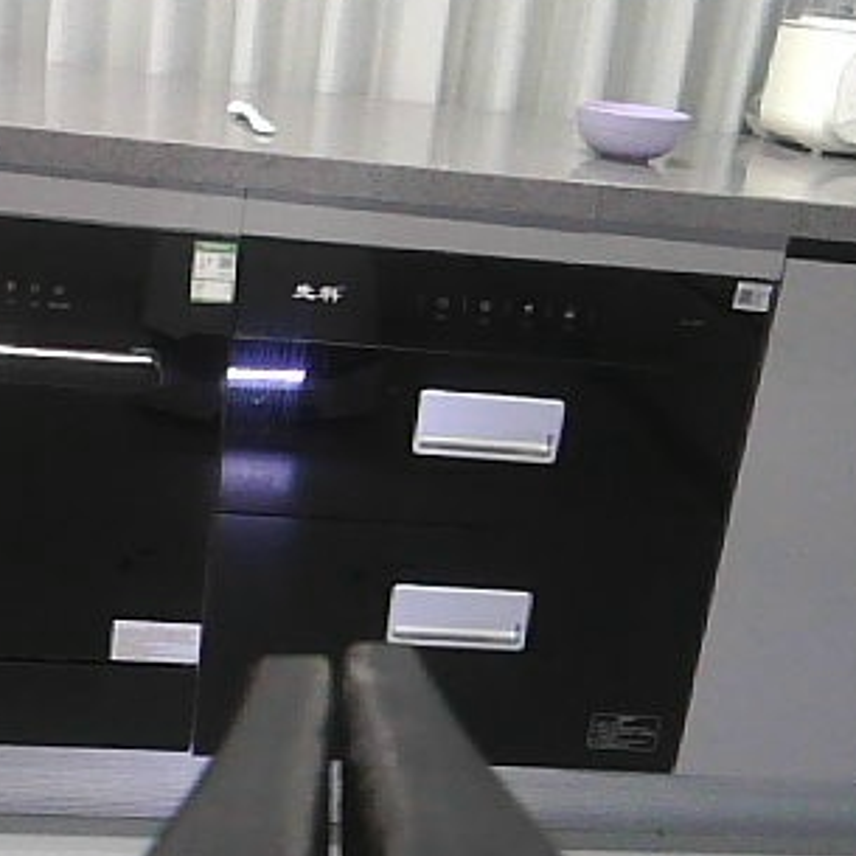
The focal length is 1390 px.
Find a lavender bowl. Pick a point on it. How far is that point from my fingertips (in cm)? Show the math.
Where the fingertips would meet: pixel (332, 740), depth ≈ 12.0 cm
Lavender bowl: pixel (632, 127), depth ≈ 156.0 cm
Forward = object depth − fingertip depth = 156.0 − 12.0 = 144.0 cm
Right of the fingertips ≈ 33.8 cm
Down from the fingertips ≈ -32.6 cm
Straight-line distance = √(forward² + right² + down²) = √(144.0² + 33.8² + (-32.6)²) = 151.5 cm
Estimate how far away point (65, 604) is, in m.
1.52
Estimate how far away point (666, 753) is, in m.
1.68
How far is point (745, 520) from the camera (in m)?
1.58
